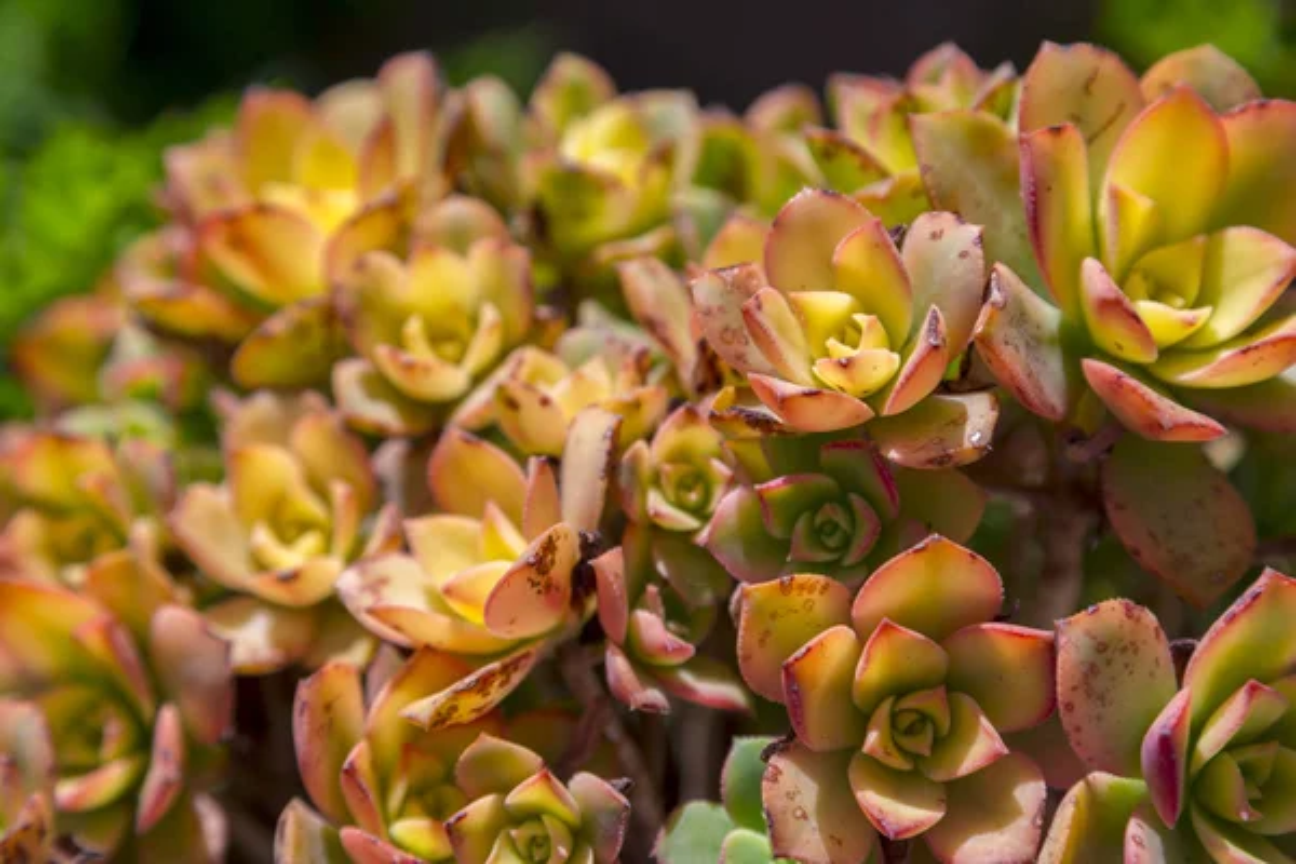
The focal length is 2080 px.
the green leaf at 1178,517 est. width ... 2.3 cm.
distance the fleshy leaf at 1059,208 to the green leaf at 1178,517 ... 6.4 cm.
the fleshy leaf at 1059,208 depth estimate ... 39.7 cm.
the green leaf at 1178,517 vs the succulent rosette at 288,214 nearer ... The green leaf.
